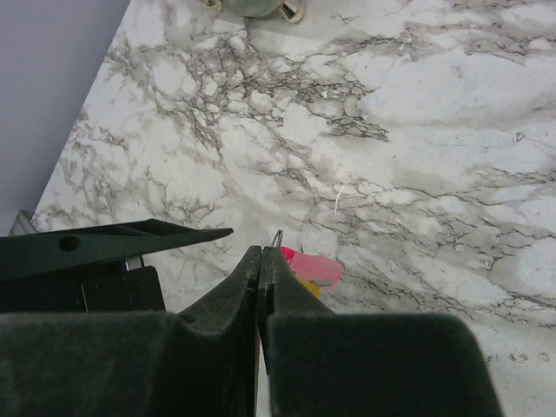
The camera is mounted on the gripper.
Need depth of the spot at (383, 96) from the camera. [inches] Number only.
Answer:
13.1
Which object, the spot at (13, 172) or the spot at (401, 258), has more distance to the camera?
Answer:
spot at (13, 172)
Estimate the real-world distance between the spot at (434, 287) and the spot at (13, 172). [inches] Number only.
Answer:
28.4
Which is the more faraway one, the spot at (434, 287) or the spot at (332, 155)?
Answer:
spot at (332, 155)
Please give distance of the spot at (401, 258) from the spot at (332, 155). [inches] Number only.
Answer:
4.8
From the camera, how far is the spot at (542, 90) (inches)? Number only.
Answer:
10.6
How far away from the viewer does the spot at (441, 15) sit (inches)? Number only.
Answer:
12.6
